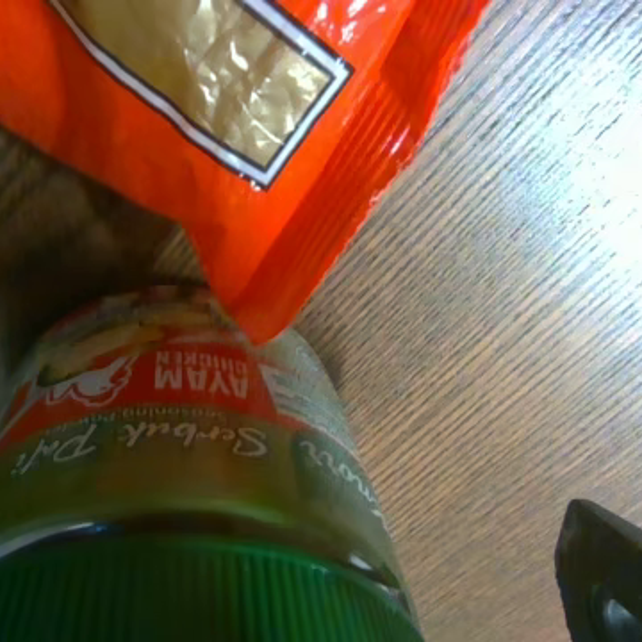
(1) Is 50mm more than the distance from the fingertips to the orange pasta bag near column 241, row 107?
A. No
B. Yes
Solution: A. No
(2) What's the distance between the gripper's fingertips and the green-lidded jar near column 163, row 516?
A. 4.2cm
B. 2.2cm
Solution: A. 4.2cm
